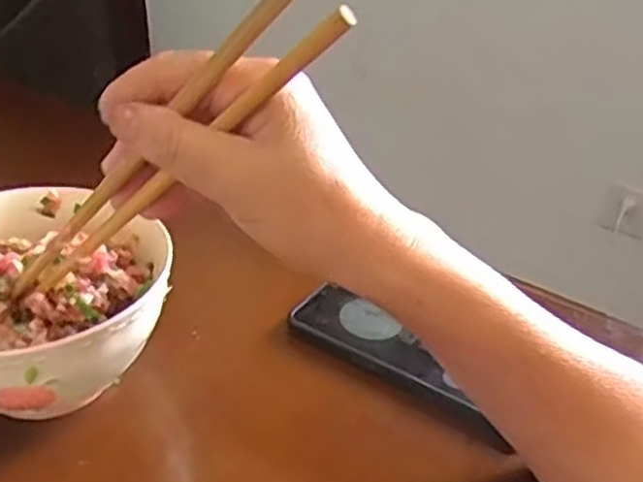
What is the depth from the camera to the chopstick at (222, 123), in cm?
30.5
